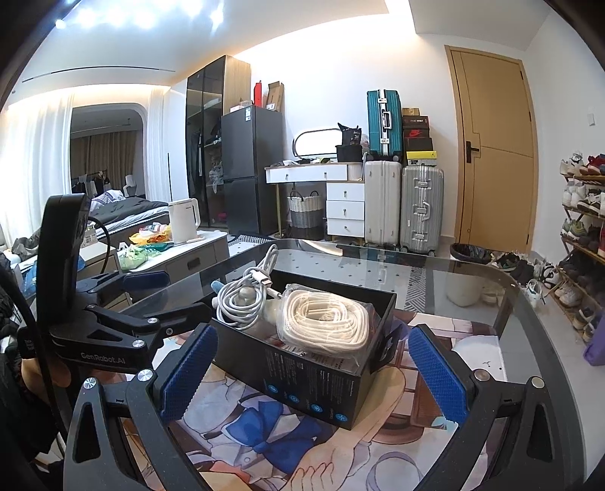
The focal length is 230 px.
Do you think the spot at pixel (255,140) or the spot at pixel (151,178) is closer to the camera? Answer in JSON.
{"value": "spot at pixel (255,140)"}
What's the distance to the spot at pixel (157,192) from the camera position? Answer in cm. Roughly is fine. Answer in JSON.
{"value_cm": 291}
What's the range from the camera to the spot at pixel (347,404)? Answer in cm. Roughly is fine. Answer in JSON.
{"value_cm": 14}
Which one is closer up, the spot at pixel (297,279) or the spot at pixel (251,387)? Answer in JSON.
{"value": "spot at pixel (251,387)"}
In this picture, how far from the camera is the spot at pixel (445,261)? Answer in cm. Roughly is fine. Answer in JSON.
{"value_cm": 52}
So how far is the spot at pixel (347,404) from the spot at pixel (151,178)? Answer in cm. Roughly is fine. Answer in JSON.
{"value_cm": 394}
